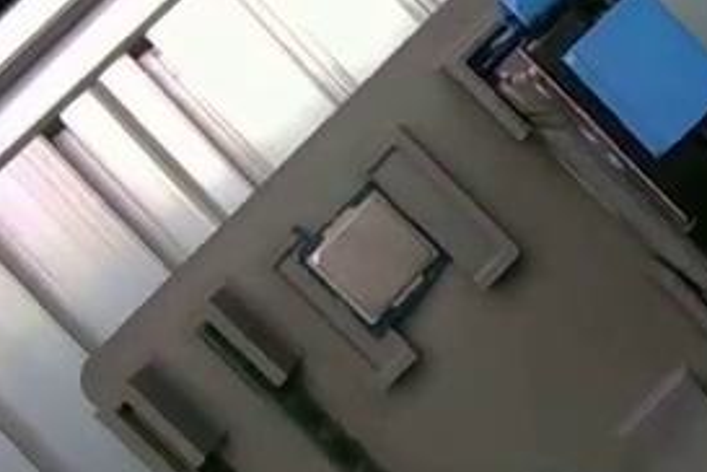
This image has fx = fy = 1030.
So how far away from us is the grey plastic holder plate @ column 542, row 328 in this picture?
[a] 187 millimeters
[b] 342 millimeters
b

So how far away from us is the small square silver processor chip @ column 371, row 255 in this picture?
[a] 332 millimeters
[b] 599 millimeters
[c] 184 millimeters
a

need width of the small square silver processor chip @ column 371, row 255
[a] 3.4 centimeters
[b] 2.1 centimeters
a

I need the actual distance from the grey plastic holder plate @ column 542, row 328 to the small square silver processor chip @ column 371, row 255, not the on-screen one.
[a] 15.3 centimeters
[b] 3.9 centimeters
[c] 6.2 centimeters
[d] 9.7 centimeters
c

